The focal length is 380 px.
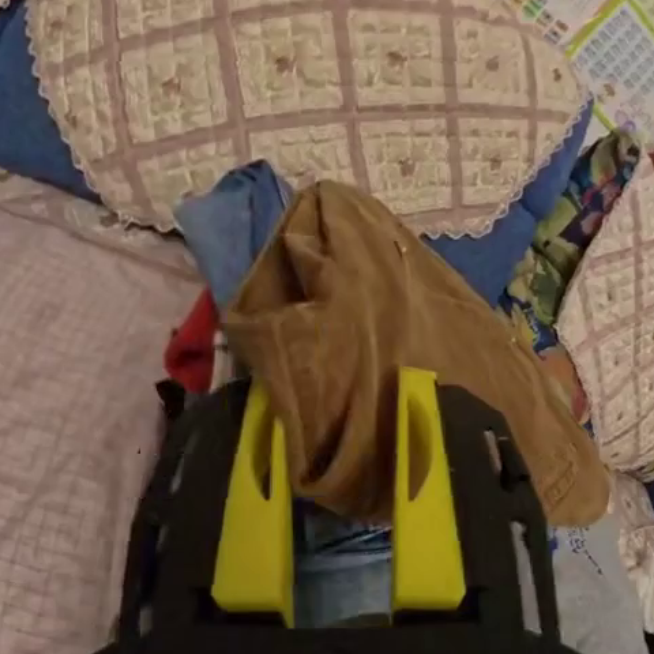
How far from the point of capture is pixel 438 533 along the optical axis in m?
0.07

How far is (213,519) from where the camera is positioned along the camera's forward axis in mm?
69

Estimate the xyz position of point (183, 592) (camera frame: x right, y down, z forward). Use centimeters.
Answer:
(-2.7, 4.6, 5.6)

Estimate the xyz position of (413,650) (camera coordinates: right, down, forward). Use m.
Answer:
(0.011, 0.045, 0.041)

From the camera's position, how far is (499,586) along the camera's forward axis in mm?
53

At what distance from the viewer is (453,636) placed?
42 millimetres

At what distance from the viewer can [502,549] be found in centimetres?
6.0

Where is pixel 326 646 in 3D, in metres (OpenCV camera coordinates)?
(-0.001, 0.045, 0.042)

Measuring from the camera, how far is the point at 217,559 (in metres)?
0.06

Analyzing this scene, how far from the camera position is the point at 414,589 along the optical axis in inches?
2.19

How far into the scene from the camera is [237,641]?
44 millimetres

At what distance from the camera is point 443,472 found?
0.08 meters
